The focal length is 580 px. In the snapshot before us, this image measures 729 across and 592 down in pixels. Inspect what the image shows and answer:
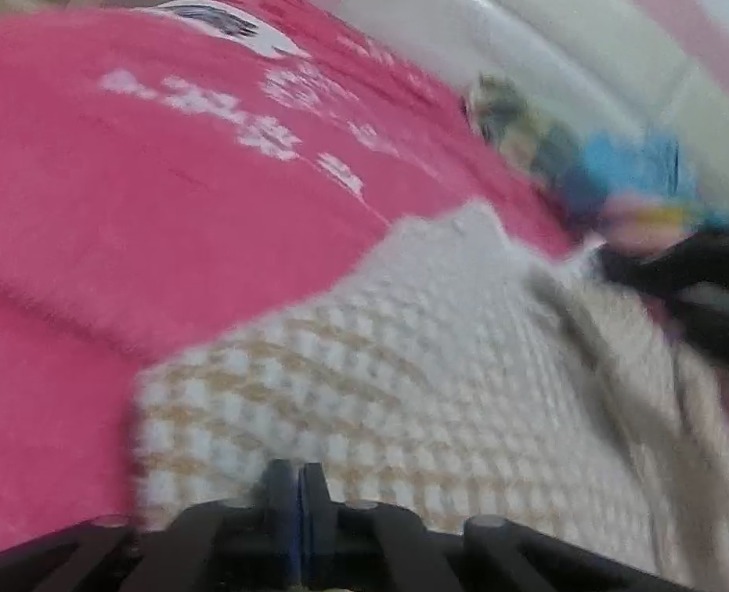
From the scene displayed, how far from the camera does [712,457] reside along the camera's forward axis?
13.97 inches

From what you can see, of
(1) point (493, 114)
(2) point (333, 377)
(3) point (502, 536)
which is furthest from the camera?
(1) point (493, 114)

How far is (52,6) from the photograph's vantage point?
72.8 cm

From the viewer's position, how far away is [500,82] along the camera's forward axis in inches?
40.06

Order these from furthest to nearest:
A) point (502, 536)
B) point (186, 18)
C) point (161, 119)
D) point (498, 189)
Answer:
point (498, 189), point (186, 18), point (161, 119), point (502, 536)

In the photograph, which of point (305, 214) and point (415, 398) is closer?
point (415, 398)

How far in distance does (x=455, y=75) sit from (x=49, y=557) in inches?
43.12

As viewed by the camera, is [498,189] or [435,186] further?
[498,189]

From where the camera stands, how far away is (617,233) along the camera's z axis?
0.638 meters

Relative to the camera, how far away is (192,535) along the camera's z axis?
0.276 feet

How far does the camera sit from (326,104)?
53.0cm

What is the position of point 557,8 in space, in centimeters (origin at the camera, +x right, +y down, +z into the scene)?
(38.7, -55.6, 99.4)

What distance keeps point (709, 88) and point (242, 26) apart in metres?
0.979

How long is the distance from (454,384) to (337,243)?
11.2 centimetres

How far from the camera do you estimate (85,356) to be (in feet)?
0.501

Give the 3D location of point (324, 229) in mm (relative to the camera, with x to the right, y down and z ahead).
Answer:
(-21, -36, 310)

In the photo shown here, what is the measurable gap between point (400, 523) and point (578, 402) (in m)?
0.240

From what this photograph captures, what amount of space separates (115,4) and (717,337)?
91.9cm

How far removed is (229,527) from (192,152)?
0.239m

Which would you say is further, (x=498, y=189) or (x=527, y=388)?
(x=498, y=189)

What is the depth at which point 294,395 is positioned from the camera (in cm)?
15.9

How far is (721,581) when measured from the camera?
24.9cm

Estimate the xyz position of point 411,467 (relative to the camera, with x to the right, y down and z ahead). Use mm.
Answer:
(15, 52, 173)
